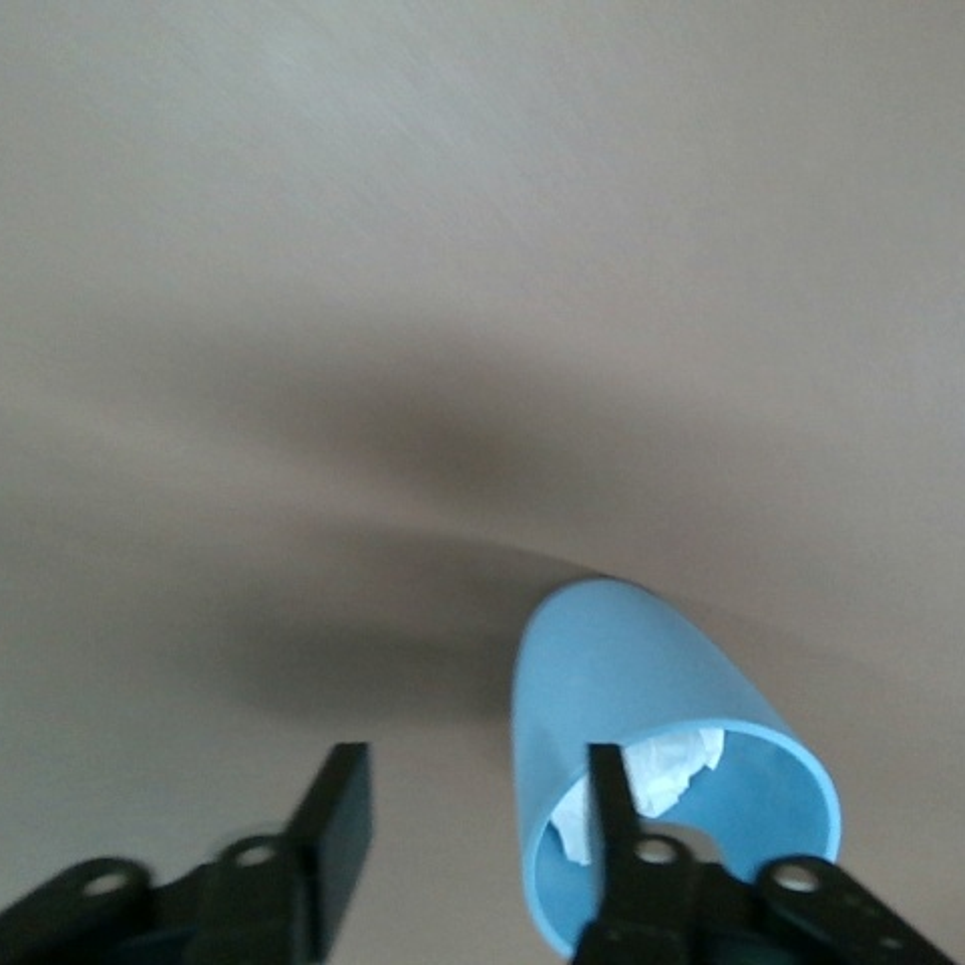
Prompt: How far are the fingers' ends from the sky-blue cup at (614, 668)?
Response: It measures 6.2cm.

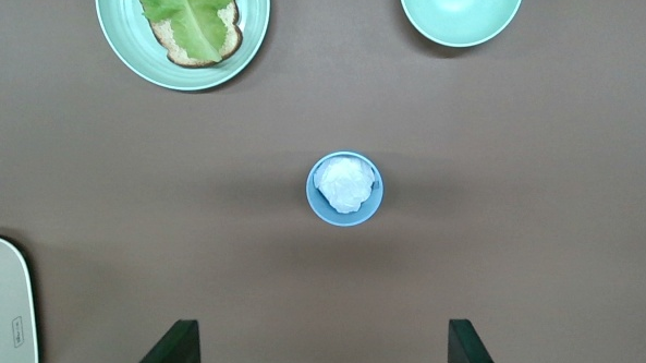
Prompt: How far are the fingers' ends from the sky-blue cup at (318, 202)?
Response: It measures 33.4cm.

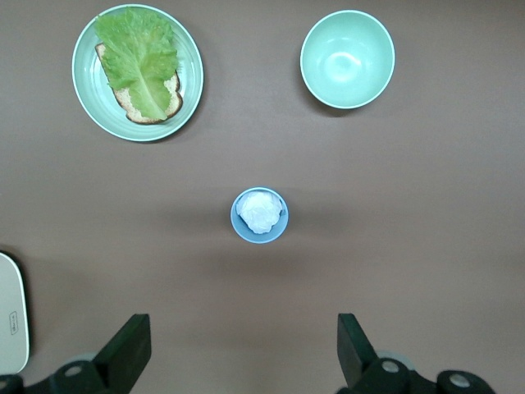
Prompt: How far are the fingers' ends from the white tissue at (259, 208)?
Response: It measures 33.1cm.

